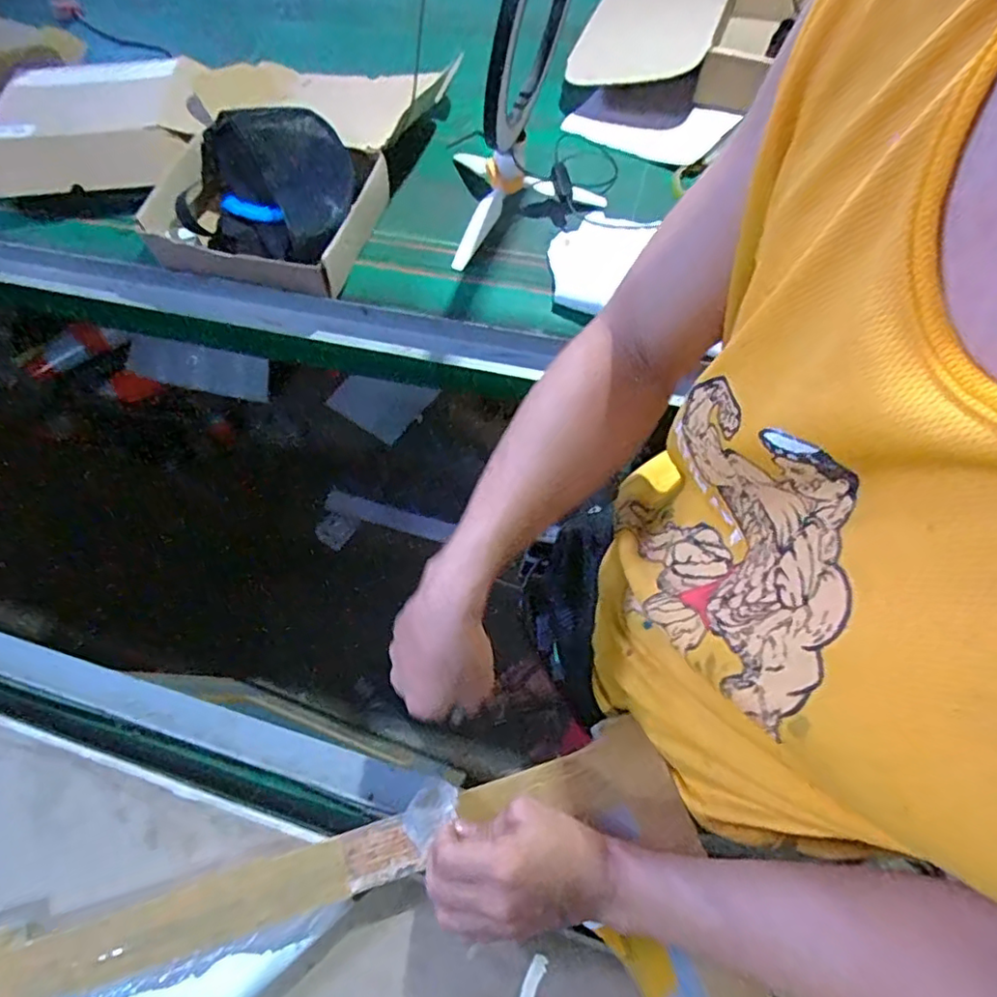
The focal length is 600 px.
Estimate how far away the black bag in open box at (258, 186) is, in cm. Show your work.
Edge pixels: (183, 209), (350, 209)
Physical size ≈ 22.1 cm
Size in pixels = 350 - 183 = 167 px
Depth = focal length × physical size / size in pixels = 600 × 22.1 / 167 = 79.4 cm
